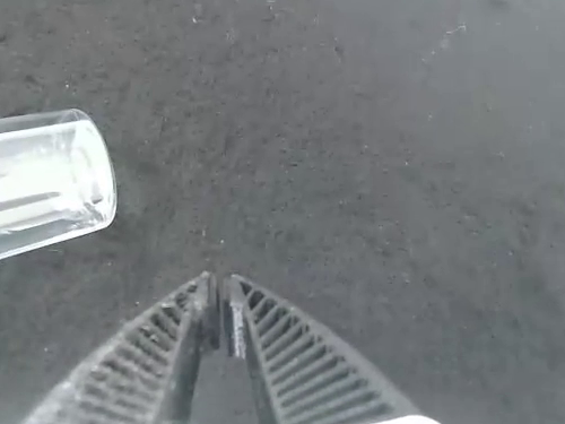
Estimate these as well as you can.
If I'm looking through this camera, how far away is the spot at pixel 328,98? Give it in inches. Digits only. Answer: 9.5
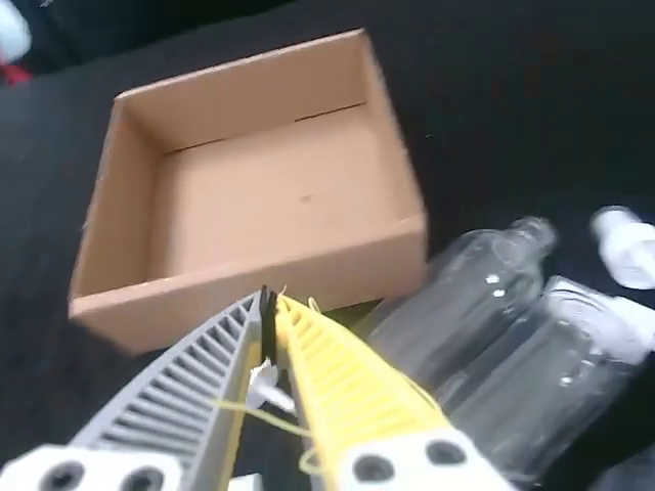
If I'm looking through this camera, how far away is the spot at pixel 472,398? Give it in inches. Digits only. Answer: 9.1
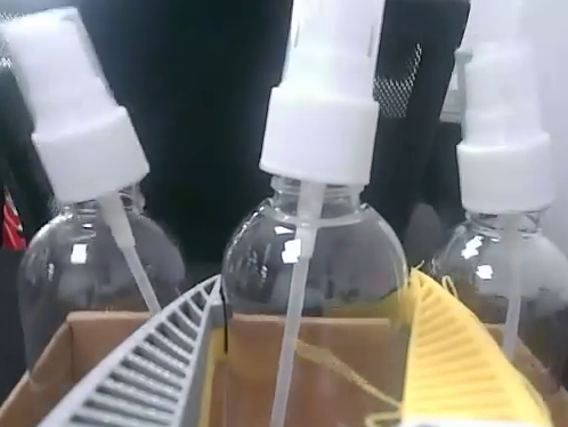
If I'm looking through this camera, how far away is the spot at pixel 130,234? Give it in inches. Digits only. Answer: 6.3
